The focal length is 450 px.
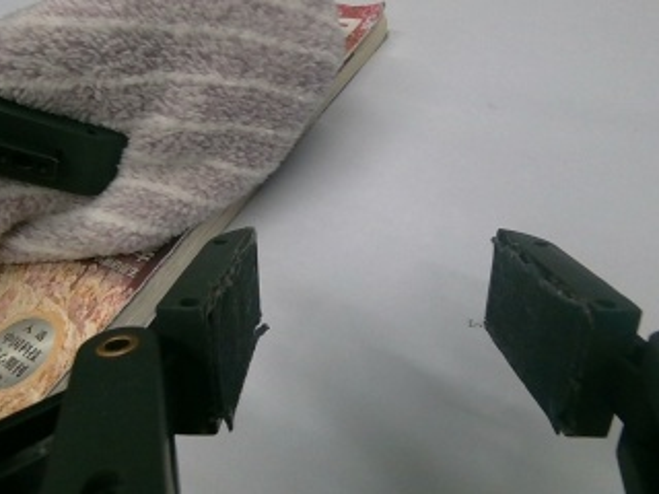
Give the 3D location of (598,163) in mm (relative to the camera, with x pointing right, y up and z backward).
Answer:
(101, 31, -165)

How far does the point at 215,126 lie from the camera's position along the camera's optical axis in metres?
0.142

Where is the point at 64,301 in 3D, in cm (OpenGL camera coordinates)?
(-8.4, -1.7, -14.2)

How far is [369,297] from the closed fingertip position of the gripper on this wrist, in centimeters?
2.9

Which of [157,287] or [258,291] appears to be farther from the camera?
[157,287]

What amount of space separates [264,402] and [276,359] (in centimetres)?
1.3

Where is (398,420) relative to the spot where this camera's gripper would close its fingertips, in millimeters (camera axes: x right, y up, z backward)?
(7, -38, -3)

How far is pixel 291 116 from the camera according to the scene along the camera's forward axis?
15.3cm

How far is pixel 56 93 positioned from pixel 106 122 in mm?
14

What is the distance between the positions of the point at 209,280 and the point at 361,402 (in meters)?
0.060

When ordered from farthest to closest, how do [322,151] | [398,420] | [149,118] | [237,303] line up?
[322,151] > [149,118] > [398,420] > [237,303]

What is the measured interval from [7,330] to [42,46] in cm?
8.5

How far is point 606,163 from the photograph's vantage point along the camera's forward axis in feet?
0.540

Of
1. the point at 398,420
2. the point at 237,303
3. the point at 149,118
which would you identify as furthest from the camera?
the point at 149,118

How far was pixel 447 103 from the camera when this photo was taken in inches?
7.84

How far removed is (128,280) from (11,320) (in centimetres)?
3.9

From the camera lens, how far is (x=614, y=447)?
0.102 metres

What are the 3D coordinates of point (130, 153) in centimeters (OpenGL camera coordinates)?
(-6.1, 2.9, -13.9)

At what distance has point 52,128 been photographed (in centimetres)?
12.8

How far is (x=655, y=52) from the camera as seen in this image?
20.7 centimetres

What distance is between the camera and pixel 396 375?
123 millimetres

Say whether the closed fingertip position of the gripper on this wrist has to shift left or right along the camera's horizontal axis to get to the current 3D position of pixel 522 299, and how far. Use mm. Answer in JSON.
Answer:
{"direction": "right", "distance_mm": 25}

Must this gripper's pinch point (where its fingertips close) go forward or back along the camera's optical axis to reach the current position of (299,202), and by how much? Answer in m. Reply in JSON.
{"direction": "forward", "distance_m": 0.058}

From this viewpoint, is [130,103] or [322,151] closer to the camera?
[130,103]

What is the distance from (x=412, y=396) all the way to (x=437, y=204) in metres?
0.071

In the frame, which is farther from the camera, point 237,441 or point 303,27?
point 303,27

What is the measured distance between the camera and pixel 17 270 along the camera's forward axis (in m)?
0.156
